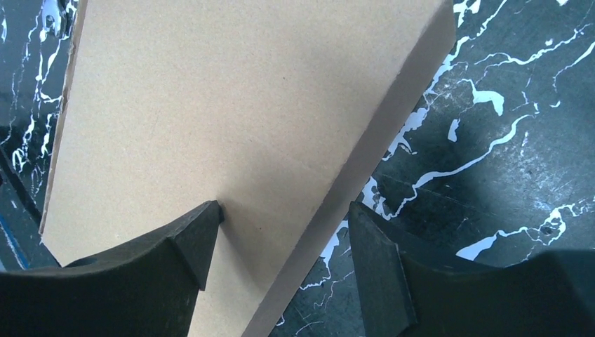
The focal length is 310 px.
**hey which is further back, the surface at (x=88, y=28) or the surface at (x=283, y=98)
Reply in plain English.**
The surface at (x=88, y=28) is deeper.

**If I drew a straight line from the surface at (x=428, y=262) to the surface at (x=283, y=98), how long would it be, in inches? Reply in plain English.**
The distance is about 3.3 inches.

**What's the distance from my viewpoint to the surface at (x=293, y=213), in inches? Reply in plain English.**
That's 5.2 inches.

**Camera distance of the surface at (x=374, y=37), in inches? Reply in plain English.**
Roughly 4.2 inches from the viewpoint.

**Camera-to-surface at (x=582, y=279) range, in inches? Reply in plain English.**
I'd say 1.3 inches.

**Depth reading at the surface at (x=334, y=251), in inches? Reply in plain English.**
Looks like 7.5 inches.

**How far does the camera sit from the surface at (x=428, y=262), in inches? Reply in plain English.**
The depth is 2.8 inches.

